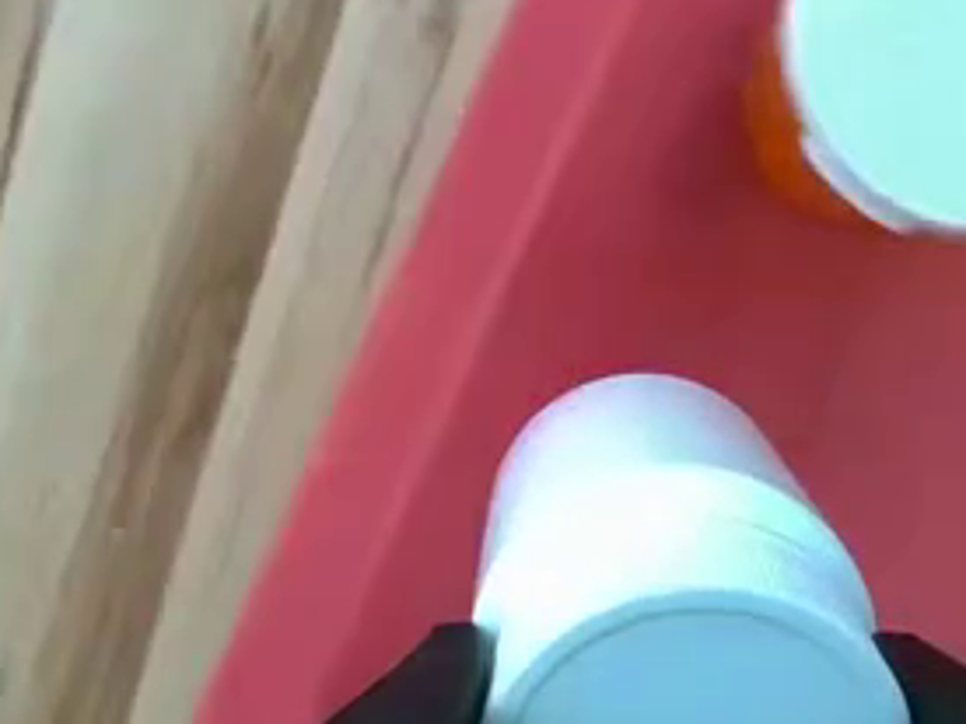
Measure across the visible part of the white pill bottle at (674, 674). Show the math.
Real size ≈ 3.1 cm
Endpoints: (492, 678), (891, 670)
Apparent size = sqrt((891 - 492)^2 + (678 - 670)^2) = 399 px
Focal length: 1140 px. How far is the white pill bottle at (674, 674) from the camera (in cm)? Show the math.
Depth = focal length * real size / apparent size = 1140 * 3.1 / 399 = 8.9 cm
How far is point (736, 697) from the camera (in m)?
0.089
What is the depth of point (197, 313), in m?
0.197
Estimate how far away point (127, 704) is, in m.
0.211
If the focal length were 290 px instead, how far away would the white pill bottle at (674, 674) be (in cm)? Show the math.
Depth = focal length * real size / apparent size = 290 * 3.1 / 399 = 2.3 cm
